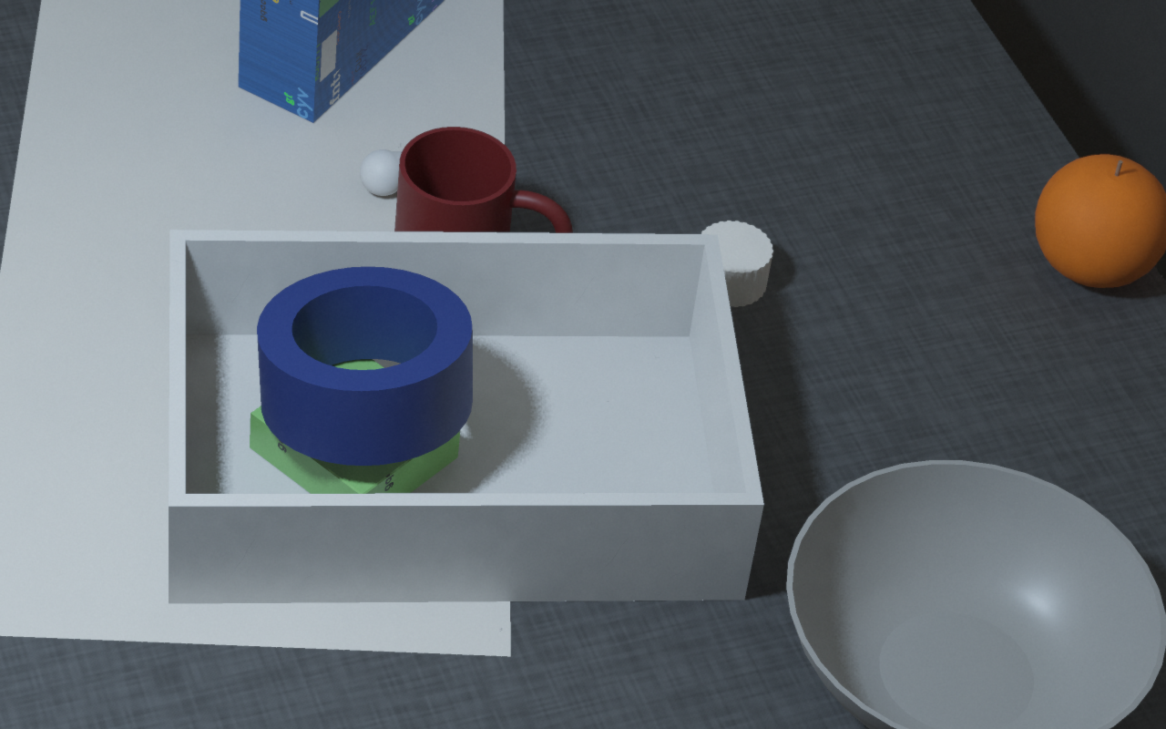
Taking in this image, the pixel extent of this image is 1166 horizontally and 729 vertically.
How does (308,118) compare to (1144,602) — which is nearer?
(1144,602)

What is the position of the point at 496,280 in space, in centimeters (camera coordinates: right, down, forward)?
(-4.8, -4.7, 173.2)

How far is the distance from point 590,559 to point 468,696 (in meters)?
0.096

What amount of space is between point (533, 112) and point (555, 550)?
1.277 feet

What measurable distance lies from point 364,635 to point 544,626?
0.093m

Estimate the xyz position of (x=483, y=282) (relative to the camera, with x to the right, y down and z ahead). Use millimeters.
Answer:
(-55, -45, 1733)

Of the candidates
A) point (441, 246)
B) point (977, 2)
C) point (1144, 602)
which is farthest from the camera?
point (977, 2)

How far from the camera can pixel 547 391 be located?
1.737m

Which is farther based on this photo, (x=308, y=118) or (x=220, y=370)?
(x=308, y=118)

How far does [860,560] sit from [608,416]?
173mm

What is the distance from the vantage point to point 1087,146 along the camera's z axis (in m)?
2.143

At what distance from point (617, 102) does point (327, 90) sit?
0.179 metres

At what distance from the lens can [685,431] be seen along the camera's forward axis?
1.725m

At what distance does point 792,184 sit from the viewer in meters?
1.882

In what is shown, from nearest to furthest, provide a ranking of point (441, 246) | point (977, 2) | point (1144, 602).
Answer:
1. point (1144, 602)
2. point (441, 246)
3. point (977, 2)

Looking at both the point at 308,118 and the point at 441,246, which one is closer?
the point at 441,246

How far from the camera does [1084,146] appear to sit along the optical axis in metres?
2.147

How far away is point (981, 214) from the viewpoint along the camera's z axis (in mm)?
1879

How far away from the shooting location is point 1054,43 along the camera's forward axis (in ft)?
7.084

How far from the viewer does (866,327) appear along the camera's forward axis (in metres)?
1.801

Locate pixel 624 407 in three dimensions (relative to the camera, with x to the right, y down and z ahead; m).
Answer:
(0.023, 0.024, 1.734)

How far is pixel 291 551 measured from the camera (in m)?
1.589

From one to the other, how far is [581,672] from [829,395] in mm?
252
